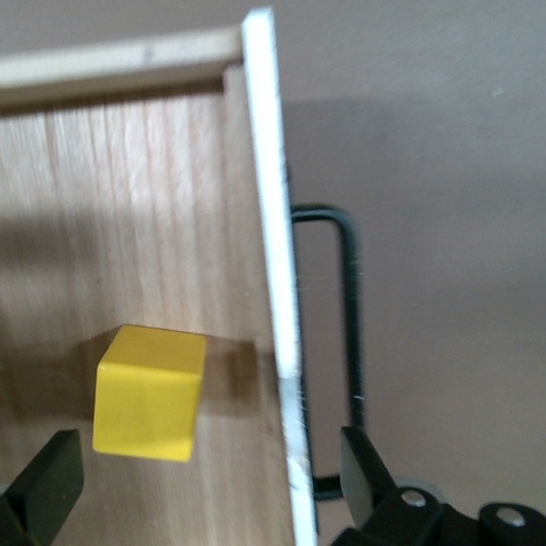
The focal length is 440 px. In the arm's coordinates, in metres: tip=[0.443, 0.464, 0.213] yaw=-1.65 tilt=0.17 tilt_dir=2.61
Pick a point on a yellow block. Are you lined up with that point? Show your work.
Yellow block: at (150, 369)
Going straight down, the gripper lands at: (227, 358)
Error right in the picture ≈ -0.027 m
Error up in the picture ≈ 0.016 m (measured in the arm's xy plane; from this camera angle, the point appears below the landing spot)
Picture right, in the arm's axes = (cos(yaw), sin(yaw)) = (cos(-1.65), sin(-1.65)) = (-0.079, -0.997)
Picture up, in the arm's axes = (-sin(yaw), cos(yaw)) = (0.997, -0.079)
Move = error right × picture right + error up × picture up = -0.027 × (-0.079, -0.997) + 0.016 × (0.997, -0.079) = (0.018, 0.026) m
Goal = tip + move = (0.443, 0.464) + (0.018, 0.026) = (0.461, 0.490) m
Distance to move = √(0.018² + 0.026²) = 0.032 m
Lined up (within 0.02 m)? 0.032 ≥ 0.02, so no
